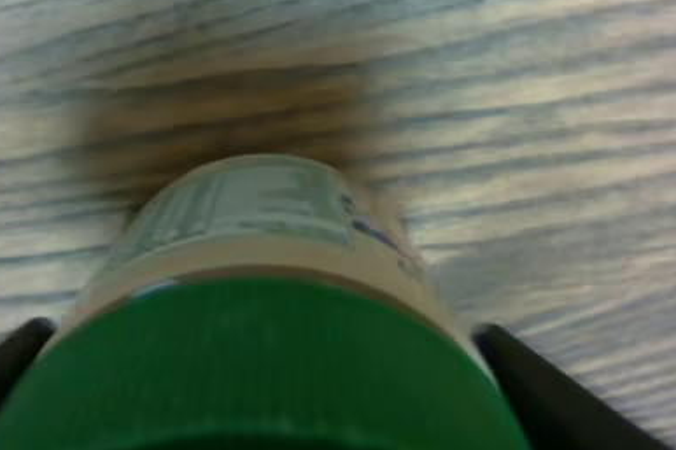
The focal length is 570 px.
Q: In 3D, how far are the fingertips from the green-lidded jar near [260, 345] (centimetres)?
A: 3.5
